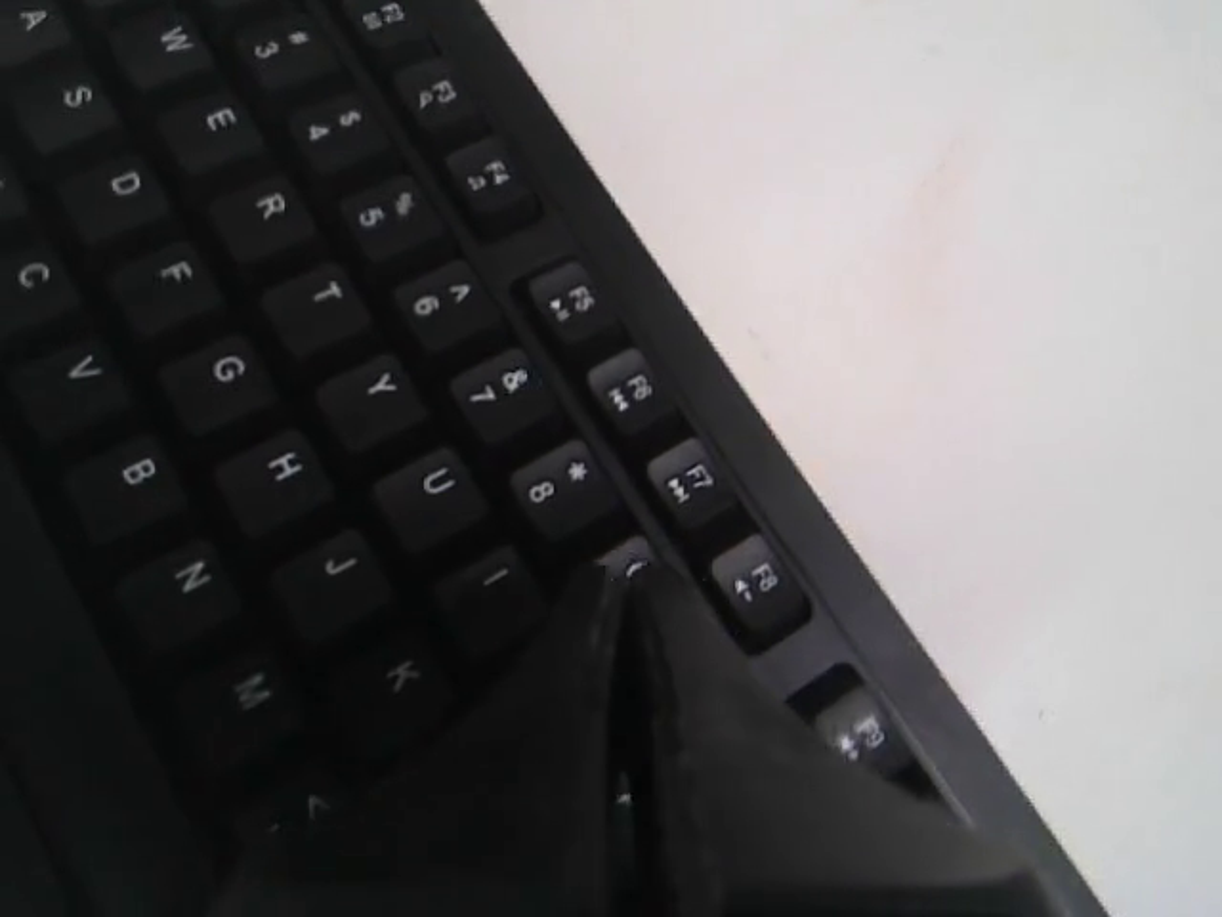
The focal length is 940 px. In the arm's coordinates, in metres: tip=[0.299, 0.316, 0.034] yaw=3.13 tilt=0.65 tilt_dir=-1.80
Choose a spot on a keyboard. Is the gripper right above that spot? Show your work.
Keyboard: pixel (354, 371)
Where the gripper would land: (587, 683)
Gap right in the picture: about -0.039 m
Gap up in the picture: about 0.050 m
Picture right, in the arm's axes = (cos(yaw), sin(yaw)) = (cos(3.13), sin(3.13)) = (-1.000, 0.012)
Picture up, in the arm's axes = (-sin(yaw), cos(yaw)) = (-0.012, -1.000)
Move = gap right * picture right + gap up * picture up = -0.039 * (-1.000, 0.012) + 0.050 * (-0.012, -1.000) = (0.038, -0.050) m
New position = tip + move = (0.299, 0.316) + (0.038, -0.050) = (0.337, 0.266) m
Length of the move = sqrt(0.038^2 + (-0.050)^2) = 0.063 m
Lined up (within 0.02 m)? 0.063 >= 0.02, so no
